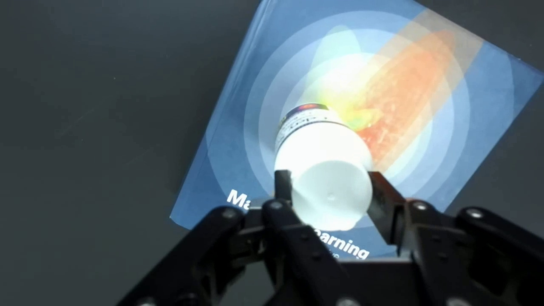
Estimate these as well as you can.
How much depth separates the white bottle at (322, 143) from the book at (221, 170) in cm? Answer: 9.5 cm
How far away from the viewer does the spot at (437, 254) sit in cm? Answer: 9.0 cm
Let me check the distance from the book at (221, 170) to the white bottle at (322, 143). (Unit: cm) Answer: 11.9 cm
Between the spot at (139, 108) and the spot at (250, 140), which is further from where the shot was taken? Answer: the spot at (139, 108)
